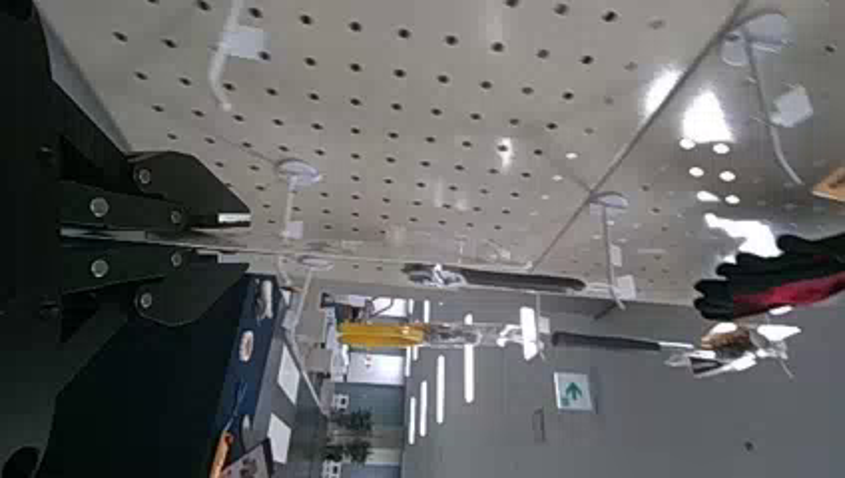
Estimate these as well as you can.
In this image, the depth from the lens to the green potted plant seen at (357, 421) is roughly 599.5 centimetres.
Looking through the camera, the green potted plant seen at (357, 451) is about 578.4 centimetres away.
